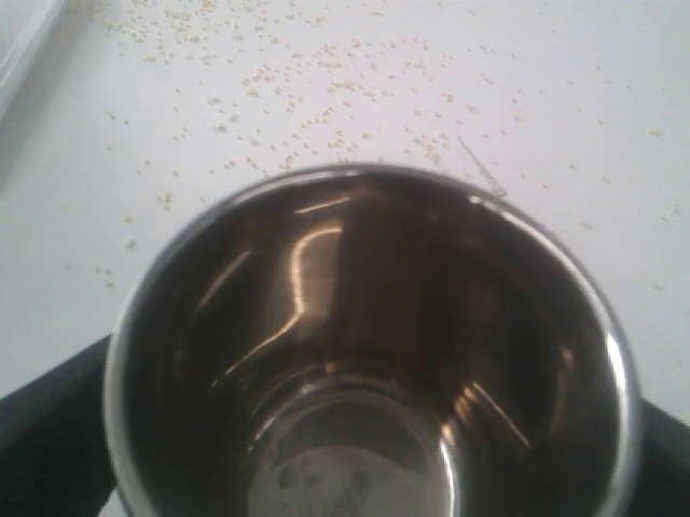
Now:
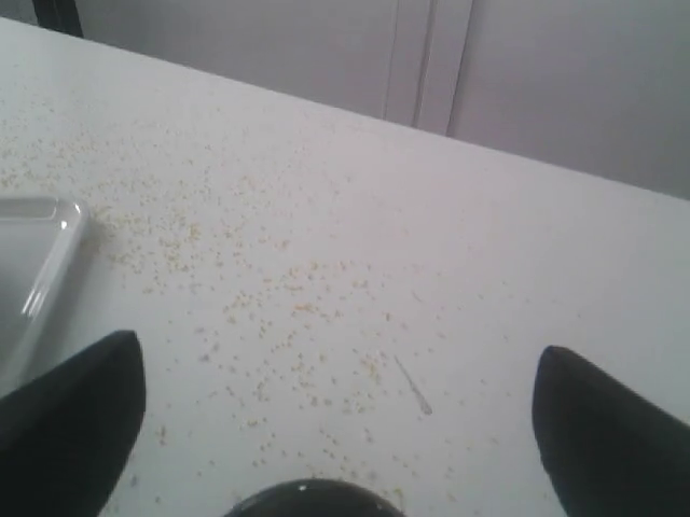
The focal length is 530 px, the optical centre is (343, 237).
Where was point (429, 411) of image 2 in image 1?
[502, 193]
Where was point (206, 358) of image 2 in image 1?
[222, 129]
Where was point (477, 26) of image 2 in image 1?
out of view
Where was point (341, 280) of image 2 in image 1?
[390, 59]
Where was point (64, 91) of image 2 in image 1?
out of view
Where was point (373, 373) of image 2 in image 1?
[431, 153]
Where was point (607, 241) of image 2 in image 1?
out of view
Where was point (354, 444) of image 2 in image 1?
hidden
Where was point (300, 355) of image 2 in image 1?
[338, 132]
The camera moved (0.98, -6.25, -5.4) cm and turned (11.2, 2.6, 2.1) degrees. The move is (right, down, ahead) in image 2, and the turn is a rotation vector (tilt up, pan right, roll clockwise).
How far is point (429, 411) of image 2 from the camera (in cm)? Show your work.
In image 1: (502, 193)
Lens distortion: small
Without the rotation = (502, 193) rotated by (-11.2, -2.6, -2.1) degrees = (477, 292)
Parallax in y = 292 − 411 = -119 px
Pixels from centre = 292 − 237 = 55 px
Depth = (focal length × move down − pixels from centre × move ahead) / parallax = (530 × (-6.25) − 55 × (-5.4)) / (-119) = (-3312.5 − (-297)) / (-119) = -3015.5 / (-119) = 25.3 cm
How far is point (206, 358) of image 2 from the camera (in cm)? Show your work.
In image 1: (222, 129)
Lens distortion: small
Without the rotation = (222, 129) rotated by (-11.2, -2.6, -2.1) degrees = (197, 238)
Parallax in y = 238 − 358 = -120 px
Pixels from centre = 238 − 237 = 1 px
Depth = (focal length × move down − pixels from centre × move ahead) / parallax = (530 × (-6.25) − 1 × (-5.4)) / (-120) = (-3312.5 − (-5.4)) / (-120) = -3307.1 / (-120) = 27.6 cm
